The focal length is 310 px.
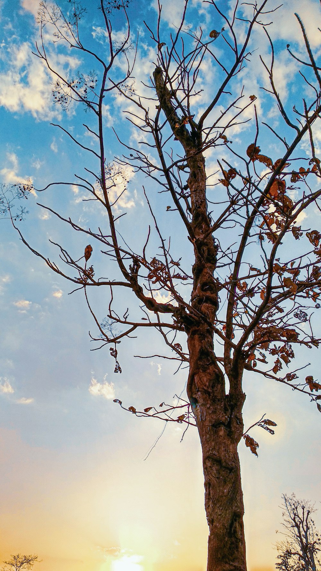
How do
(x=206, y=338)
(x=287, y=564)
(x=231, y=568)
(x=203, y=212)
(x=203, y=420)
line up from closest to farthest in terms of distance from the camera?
(x=231, y=568) → (x=203, y=420) → (x=206, y=338) → (x=203, y=212) → (x=287, y=564)

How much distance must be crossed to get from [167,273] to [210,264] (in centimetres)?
41

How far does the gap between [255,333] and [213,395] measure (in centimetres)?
81

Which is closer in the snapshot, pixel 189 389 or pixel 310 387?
pixel 189 389

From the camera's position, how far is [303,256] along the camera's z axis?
2350mm

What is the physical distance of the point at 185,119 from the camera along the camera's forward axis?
113 inches

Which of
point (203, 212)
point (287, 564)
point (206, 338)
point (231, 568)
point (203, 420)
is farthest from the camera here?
point (287, 564)

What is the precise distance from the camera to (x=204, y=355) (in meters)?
2.08

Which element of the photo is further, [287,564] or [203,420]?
[287,564]

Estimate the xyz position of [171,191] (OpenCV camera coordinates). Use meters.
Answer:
(0.07, -0.64, 2.14)

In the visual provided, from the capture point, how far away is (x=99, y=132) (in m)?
2.02

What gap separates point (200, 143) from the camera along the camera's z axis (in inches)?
120

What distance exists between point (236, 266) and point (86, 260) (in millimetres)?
1082

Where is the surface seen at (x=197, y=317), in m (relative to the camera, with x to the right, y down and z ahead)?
(0.27, 0.22, 2.22)

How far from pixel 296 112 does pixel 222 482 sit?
182 centimetres

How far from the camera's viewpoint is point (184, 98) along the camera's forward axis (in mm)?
2467

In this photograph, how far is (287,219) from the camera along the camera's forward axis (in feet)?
4.56

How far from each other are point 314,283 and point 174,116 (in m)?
2.27

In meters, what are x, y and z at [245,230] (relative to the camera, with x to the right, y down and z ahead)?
(0.54, -0.35, 1.98)

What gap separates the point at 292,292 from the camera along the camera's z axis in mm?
1866

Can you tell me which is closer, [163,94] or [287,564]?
[163,94]

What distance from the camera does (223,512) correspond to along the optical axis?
1.55 meters

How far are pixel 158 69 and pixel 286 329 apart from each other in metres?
3.11
